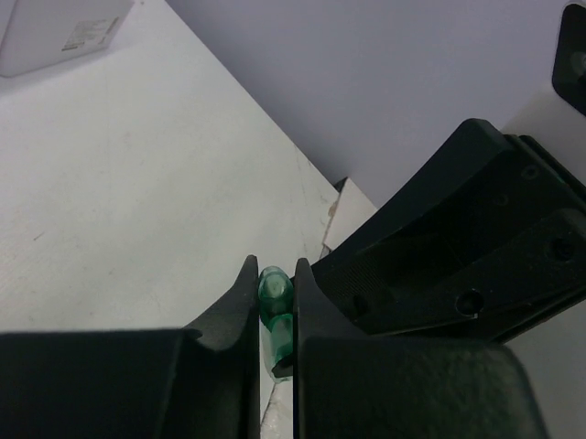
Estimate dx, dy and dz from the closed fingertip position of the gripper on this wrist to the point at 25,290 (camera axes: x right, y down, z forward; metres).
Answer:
(-0.202, 0.028, 0.123)

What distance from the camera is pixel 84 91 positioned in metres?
0.38

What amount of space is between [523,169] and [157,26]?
1.750 feet

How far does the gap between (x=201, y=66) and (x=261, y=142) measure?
0.467 feet

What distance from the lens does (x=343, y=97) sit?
0.60 metres

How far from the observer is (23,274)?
10.79 inches

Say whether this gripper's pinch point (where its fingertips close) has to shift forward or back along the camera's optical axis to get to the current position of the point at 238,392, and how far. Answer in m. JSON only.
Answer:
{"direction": "back", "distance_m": 0.083}

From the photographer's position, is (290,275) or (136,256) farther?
(290,275)

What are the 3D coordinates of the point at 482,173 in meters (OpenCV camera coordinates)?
(0.070, -0.019, 0.136)

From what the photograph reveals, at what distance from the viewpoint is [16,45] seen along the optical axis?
299mm

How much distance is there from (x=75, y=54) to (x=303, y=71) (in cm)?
33.6

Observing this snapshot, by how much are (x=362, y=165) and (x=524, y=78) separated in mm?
283

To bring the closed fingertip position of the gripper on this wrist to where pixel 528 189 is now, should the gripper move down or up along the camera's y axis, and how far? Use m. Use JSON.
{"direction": "up", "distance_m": 0.036}

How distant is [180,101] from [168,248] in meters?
0.22

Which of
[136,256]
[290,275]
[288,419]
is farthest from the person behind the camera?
[290,275]

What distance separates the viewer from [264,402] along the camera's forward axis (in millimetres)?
375

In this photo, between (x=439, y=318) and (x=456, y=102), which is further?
(x=456, y=102)

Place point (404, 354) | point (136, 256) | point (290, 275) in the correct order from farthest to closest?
point (290, 275), point (136, 256), point (404, 354)

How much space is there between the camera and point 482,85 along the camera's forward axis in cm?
53.5

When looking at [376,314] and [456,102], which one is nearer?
[376,314]

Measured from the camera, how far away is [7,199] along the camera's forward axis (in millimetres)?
288

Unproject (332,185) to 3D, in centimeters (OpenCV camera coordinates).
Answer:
(6.8, -7.4, 71.2)

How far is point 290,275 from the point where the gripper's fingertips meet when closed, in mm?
340

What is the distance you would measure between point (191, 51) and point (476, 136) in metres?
0.51

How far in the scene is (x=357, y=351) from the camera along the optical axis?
3.4cm

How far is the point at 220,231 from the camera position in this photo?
0.43 meters

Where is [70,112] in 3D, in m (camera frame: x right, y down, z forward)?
(-0.231, -0.111, 0.356)
